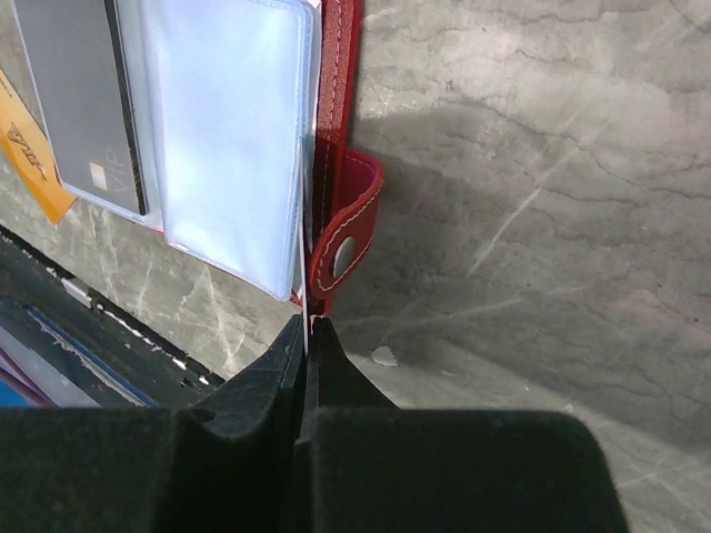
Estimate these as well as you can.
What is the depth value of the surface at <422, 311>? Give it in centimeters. 15.1cm
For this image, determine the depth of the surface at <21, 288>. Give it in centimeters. 34.1cm
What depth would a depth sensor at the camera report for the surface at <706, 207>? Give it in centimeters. 9.9cm
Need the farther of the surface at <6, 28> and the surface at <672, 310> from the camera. The surface at <6, 28>
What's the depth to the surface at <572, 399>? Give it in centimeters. 13.6cm
